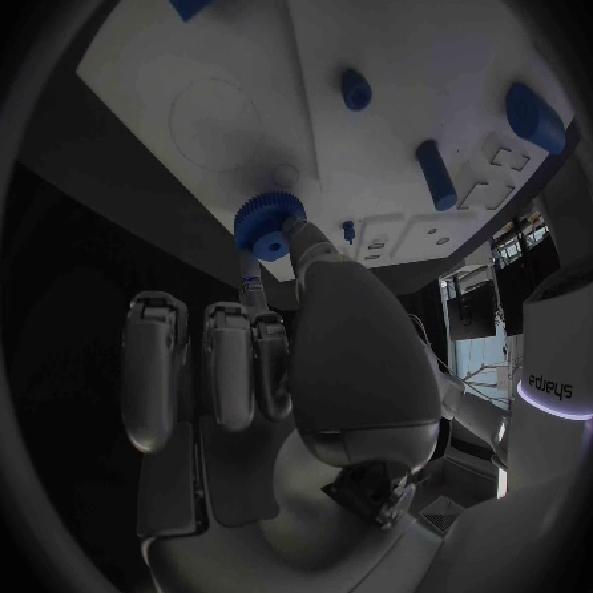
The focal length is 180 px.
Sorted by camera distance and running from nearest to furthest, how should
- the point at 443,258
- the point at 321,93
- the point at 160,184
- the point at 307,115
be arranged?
1. the point at 321,93
2. the point at 307,115
3. the point at 160,184
4. the point at 443,258

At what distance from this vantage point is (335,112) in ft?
0.247

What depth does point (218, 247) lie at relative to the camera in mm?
237

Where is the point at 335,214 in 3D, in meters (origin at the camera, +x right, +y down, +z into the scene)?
(0.043, -0.072, 0.185)

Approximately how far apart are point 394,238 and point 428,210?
0.060 meters

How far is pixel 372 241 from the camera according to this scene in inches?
9.00

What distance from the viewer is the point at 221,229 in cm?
19.8

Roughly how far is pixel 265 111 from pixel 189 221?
5.52 inches

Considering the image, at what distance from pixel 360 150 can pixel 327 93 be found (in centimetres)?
4.3

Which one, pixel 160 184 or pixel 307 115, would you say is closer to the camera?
pixel 307 115

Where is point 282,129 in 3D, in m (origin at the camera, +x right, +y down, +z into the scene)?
(-0.009, -0.087, 0.096)

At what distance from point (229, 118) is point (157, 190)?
10.0cm

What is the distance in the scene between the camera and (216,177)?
0.405 feet

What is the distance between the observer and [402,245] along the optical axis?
0.238 metres

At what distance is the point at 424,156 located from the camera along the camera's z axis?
86mm

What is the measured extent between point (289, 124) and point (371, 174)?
0.068m

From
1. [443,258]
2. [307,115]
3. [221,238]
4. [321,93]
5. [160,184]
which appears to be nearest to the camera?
[321,93]

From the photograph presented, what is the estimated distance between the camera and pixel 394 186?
0.475 feet

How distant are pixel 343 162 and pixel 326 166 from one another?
1.3 cm

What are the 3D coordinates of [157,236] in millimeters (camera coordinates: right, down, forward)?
(-181, -62, 184)

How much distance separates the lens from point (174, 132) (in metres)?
0.080

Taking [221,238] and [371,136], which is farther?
[221,238]

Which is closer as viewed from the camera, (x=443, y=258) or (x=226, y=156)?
(x=226, y=156)
